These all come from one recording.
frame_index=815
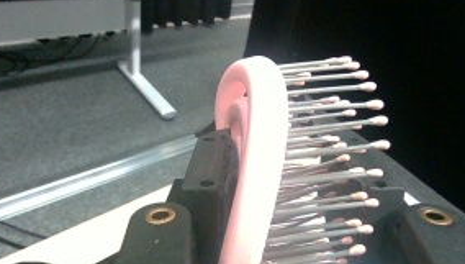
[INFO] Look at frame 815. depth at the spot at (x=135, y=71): 1.71 meters
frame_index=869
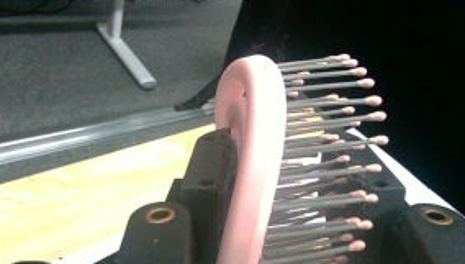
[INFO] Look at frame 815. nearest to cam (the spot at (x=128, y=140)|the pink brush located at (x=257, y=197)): The pink brush located at (x=257, y=197)
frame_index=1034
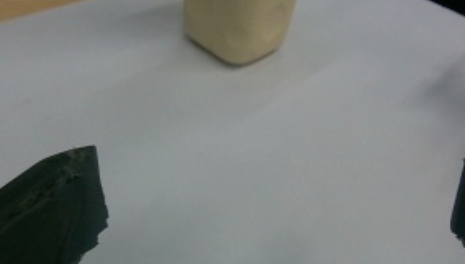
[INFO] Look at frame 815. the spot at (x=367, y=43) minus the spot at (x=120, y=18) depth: -0.49 meters
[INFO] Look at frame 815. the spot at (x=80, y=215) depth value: 1.11 meters
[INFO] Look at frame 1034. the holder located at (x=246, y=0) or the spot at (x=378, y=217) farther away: The holder located at (x=246, y=0)
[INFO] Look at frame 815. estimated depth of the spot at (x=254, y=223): 0.06 meters
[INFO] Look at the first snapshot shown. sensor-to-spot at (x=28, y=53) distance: 1.79 meters
